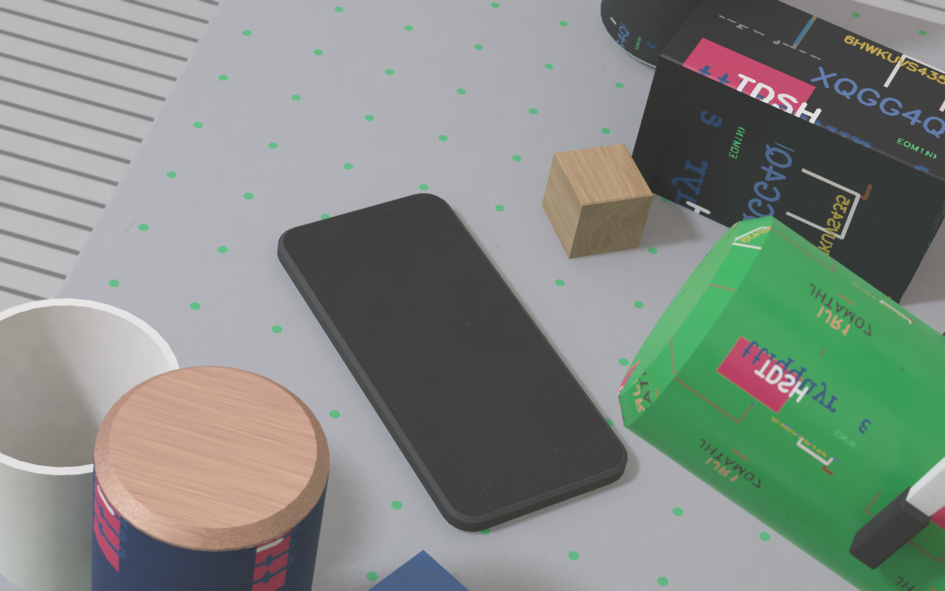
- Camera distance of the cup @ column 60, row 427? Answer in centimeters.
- Its depth is about 68.0 cm.
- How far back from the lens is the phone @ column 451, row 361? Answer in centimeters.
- Somewhere near 75.2 cm.
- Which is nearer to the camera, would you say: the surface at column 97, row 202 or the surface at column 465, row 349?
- That's the surface at column 465, row 349.
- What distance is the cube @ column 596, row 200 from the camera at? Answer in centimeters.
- 79.1 cm or so.
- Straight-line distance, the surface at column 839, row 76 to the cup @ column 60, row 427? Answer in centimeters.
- That's roughly 34.0 cm.
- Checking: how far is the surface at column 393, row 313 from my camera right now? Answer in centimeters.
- 76.5 cm.
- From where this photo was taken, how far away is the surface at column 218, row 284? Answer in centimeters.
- About 77.3 cm from the camera.
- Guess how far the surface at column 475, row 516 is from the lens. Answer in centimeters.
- It's about 70.4 cm away.
